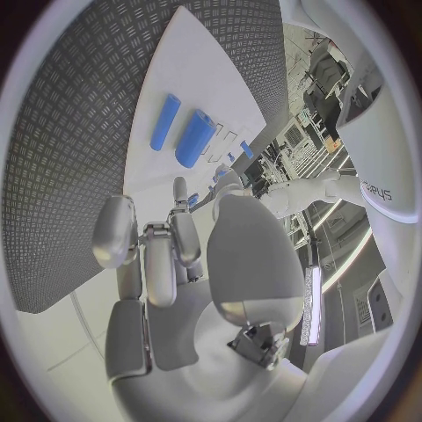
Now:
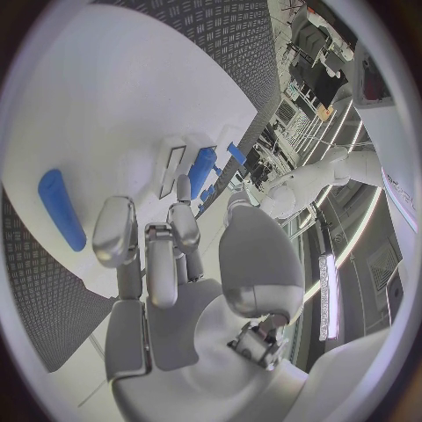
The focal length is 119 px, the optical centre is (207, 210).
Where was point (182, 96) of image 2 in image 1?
[224, 95]
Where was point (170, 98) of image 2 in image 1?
[218, 94]
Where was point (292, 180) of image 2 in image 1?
[288, 188]
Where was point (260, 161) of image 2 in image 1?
[263, 175]
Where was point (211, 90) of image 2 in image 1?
[238, 98]
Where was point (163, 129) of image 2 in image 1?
[209, 109]
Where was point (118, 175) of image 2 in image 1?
[179, 122]
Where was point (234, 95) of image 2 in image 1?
[251, 105]
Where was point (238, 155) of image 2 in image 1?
[247, 149]
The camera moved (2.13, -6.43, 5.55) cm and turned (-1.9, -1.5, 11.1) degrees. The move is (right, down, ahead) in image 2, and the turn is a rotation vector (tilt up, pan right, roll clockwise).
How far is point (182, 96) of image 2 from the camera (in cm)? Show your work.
Same point in image 1: (224, 95)
Lens distortion: too large to triangulate
Depth by eye: about 7.8 cm
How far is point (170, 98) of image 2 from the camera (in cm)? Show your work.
Same point in image 1: (218, 94)
Lens distortion: too large to triangulate
Depth by eye: about 7.2 cm
